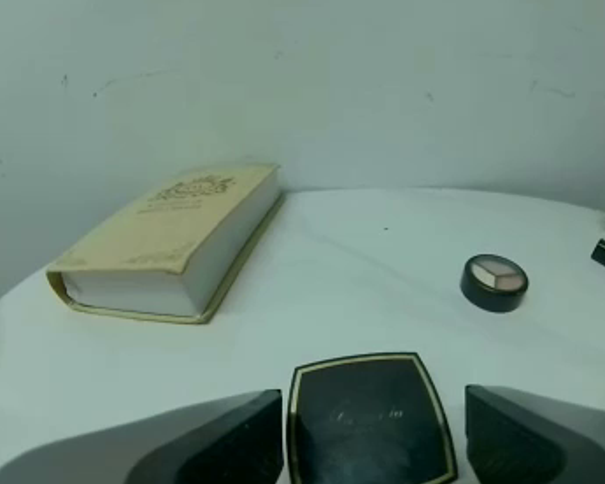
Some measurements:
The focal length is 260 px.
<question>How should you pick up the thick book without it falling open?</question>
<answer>Grip it firmly across both covers so that it stays closed as you lift it.</answer>
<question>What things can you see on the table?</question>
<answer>A book and two makeup compacts</answer>
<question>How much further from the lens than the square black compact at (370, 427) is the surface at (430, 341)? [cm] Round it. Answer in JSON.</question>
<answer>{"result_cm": 5}</answer>
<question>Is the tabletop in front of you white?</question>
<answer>Yes, the tabletop is white.</answer>
